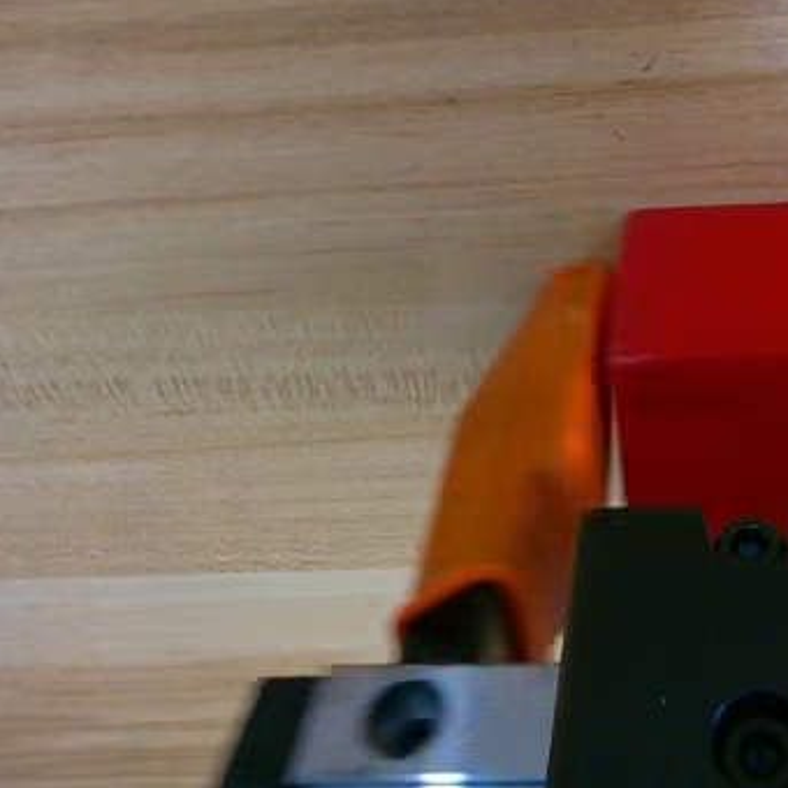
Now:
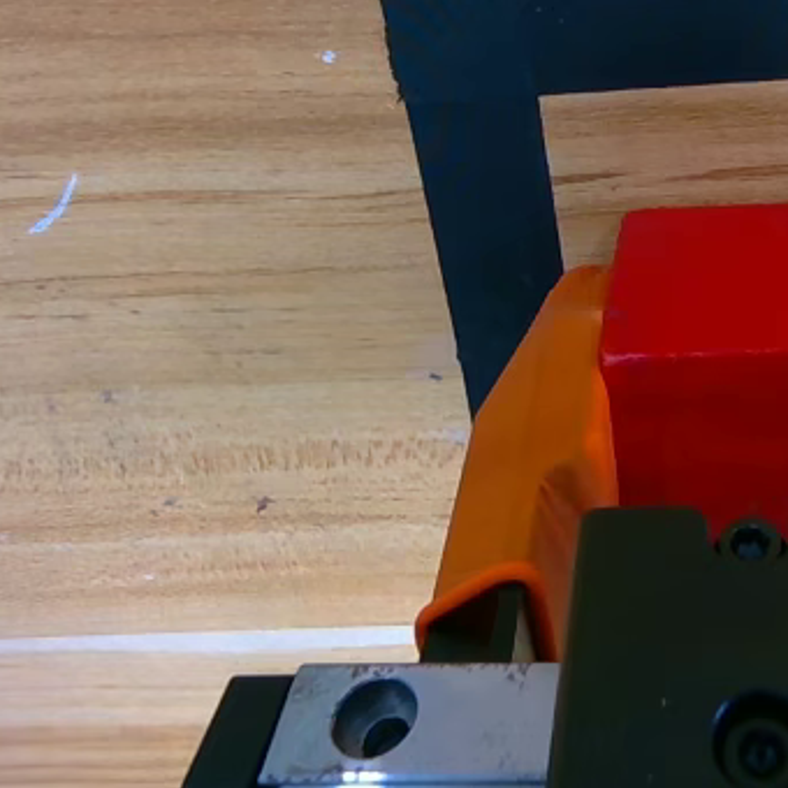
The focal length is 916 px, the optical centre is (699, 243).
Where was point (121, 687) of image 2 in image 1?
out of view
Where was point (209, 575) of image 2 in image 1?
out of view
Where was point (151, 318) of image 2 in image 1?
out of view
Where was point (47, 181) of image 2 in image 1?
out of view
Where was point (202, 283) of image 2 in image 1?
out of view
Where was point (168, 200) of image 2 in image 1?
out of view
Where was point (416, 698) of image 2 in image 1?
on the gripper
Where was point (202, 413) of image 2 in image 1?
out of view
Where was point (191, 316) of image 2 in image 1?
out of view
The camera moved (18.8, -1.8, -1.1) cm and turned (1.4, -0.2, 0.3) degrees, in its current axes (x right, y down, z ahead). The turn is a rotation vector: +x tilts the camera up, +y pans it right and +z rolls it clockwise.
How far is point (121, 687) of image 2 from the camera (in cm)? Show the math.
Match in image 1: out of view, so can't triangulate
Depth by eye: about 19.3 cm
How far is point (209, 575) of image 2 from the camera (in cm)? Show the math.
Match in image 1: out of view, so can't triangulate
Depth by eye: about 17.9 cm
